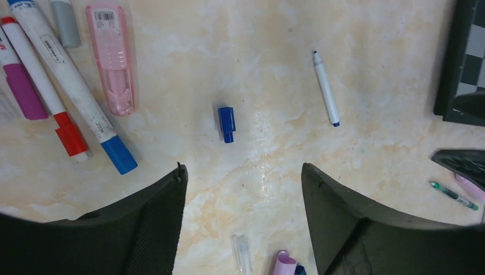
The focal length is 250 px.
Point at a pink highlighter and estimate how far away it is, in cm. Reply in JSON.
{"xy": [105, 14], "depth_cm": 18.3}
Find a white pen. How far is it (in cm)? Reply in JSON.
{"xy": [324, 81], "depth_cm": 26.6}
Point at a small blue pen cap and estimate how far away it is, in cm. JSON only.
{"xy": [226, 112], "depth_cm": 22.6}
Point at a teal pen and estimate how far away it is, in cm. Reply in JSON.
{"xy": [435, 184], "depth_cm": 34.7}
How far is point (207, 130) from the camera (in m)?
0.236
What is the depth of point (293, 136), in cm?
26.7
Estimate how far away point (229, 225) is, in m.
0.258
